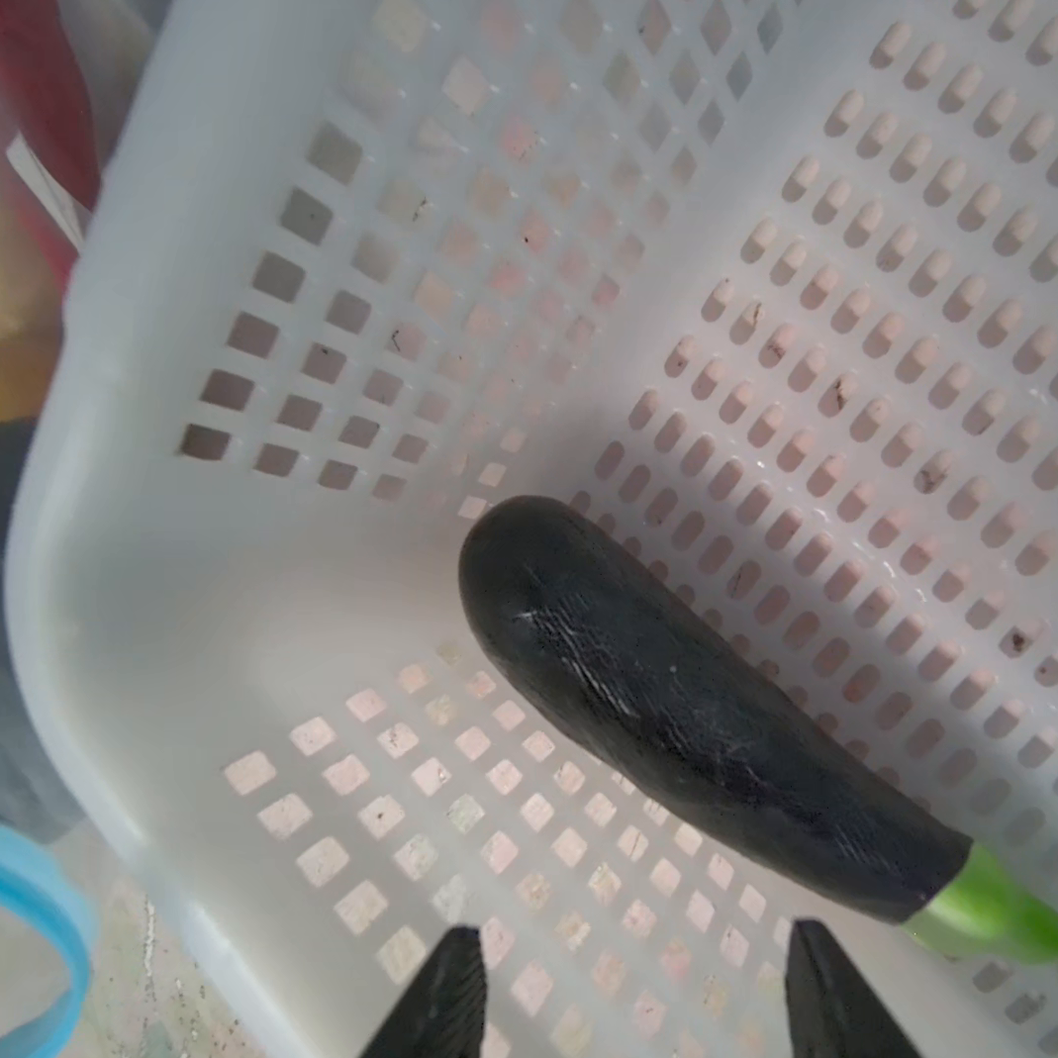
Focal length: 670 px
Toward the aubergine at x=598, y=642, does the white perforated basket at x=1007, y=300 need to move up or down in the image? down
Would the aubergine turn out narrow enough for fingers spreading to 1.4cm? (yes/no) no
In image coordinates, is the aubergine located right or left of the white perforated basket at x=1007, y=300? left
